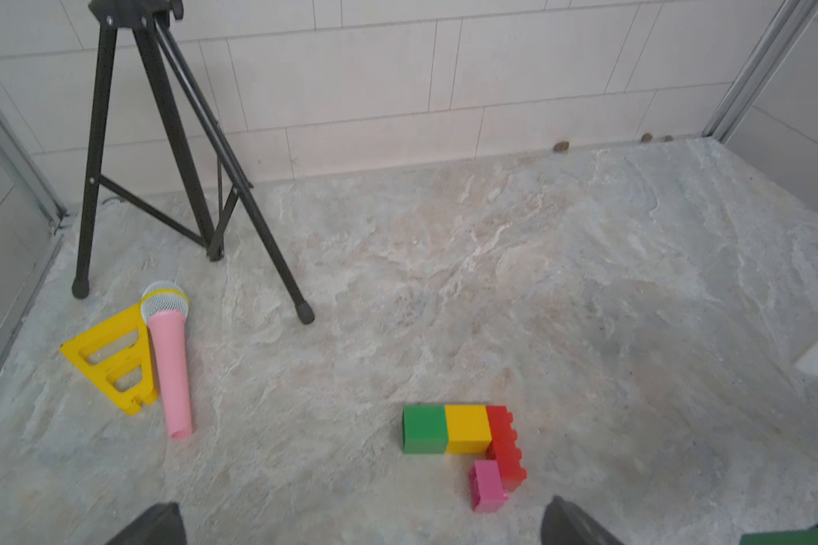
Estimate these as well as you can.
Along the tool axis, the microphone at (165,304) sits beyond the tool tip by 318 mm.
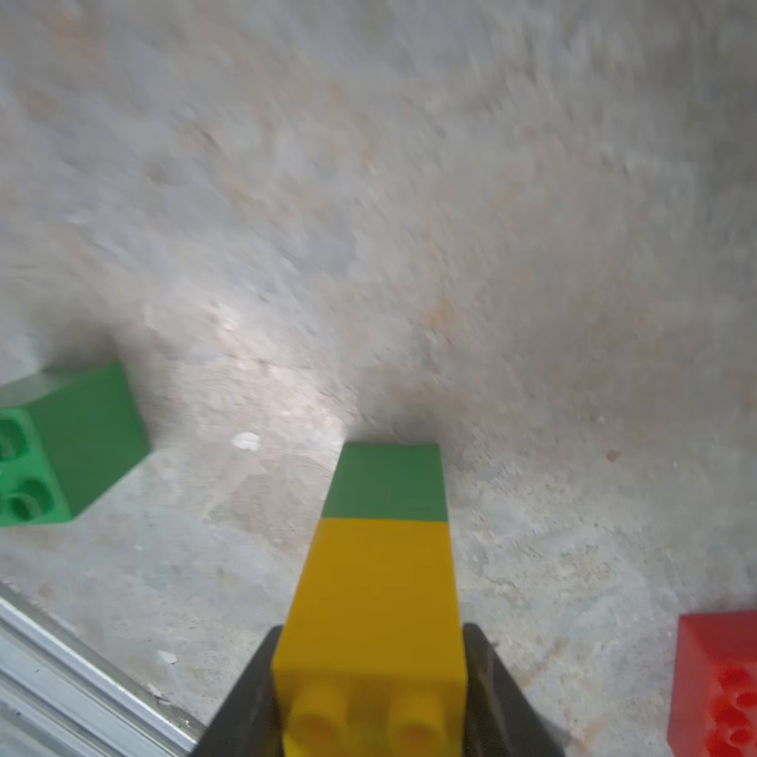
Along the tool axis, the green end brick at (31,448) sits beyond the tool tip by 28 mm.
